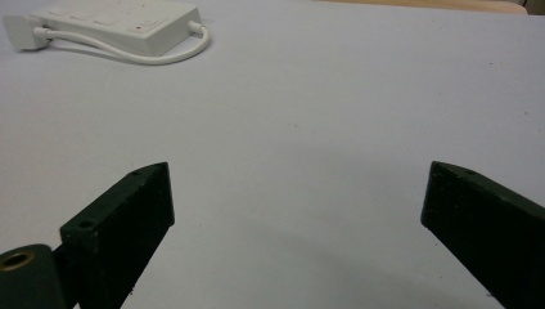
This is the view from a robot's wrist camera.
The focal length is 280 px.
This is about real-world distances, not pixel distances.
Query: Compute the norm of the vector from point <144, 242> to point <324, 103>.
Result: As the crow flies, point <144, 242> to point <324, 103> is 0.173 m.
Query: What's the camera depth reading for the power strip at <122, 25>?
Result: The distance from the camera to the power strip at <122, 25> comes out to 0.298 m.
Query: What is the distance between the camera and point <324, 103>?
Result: The z-distance from the camera to point <324, 103> is 0.218 m.
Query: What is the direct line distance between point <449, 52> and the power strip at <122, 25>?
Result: The 3D distance between point <449, 52> and the power strip at <122, 25> comes to 0.329 m.
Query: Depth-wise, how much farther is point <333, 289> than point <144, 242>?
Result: The offset in depth of point <333, 289> relative to point <144, 242> is 0.052 m.
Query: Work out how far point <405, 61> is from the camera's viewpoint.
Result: Along the camera's viewing axis, point <405, 61> is 0.249 m out.
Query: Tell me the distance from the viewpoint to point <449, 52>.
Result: Looking through the camera, point <449, 52> is about 0.254 m away.
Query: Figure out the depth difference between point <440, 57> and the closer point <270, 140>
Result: The difference in camera distance, point <440, 57> minus point <270, 140>, is 0.053 m.
